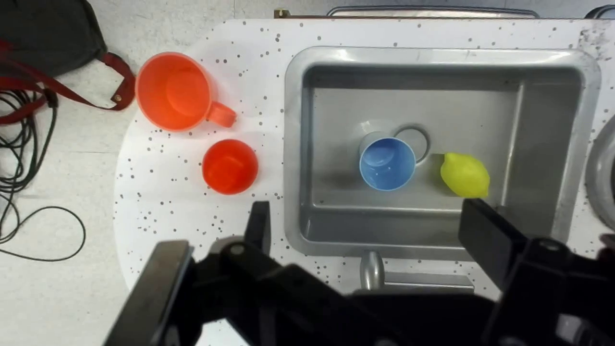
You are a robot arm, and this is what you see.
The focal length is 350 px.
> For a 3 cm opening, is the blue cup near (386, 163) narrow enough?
No.
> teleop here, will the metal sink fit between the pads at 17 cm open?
No.
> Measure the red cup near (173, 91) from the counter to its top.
4.3 cm.
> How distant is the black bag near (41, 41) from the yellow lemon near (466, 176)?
79.8 cm.
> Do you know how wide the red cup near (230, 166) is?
4.5 cm.
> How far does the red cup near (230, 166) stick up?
3.4 cm.
